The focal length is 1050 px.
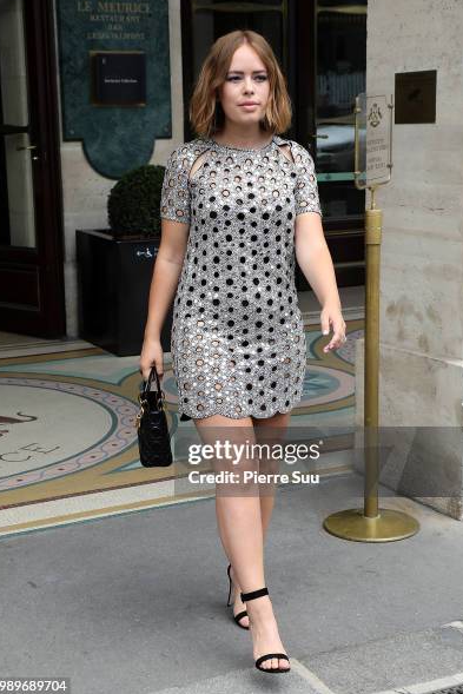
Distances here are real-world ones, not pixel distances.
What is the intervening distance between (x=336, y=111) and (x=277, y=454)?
620 centimetres

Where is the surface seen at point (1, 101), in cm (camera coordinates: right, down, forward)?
(-160, -170, 728)

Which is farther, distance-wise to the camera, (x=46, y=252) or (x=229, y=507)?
(x=46, y=252)

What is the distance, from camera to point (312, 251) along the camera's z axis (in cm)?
294

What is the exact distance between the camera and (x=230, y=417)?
283 centimetres

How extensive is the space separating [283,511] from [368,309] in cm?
88

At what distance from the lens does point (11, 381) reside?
6.21 m

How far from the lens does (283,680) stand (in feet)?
9.19

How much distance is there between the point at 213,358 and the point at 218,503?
40 cm

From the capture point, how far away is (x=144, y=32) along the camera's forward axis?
23.5 feet

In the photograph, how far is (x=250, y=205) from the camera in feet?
9.31

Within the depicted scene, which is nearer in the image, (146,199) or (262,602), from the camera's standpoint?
(262,602)

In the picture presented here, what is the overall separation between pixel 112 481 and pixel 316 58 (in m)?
5.26

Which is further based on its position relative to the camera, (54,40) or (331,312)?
(54,40)

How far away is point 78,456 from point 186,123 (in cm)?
378

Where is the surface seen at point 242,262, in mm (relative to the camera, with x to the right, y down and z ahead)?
(29, -232, 2862)

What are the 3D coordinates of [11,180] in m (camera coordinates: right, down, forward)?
(-1.55, -1.17, 7.39)

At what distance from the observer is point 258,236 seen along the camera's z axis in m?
2.87

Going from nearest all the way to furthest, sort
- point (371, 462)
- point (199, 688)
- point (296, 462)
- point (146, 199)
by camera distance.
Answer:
point (199, 688), point (371, 462), point (296, 462), point (146, 199)

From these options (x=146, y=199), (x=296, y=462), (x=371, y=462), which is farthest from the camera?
(x=146, y=199)

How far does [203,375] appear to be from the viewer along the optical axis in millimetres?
2828

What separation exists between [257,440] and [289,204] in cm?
68

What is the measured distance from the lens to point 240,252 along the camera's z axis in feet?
9.38
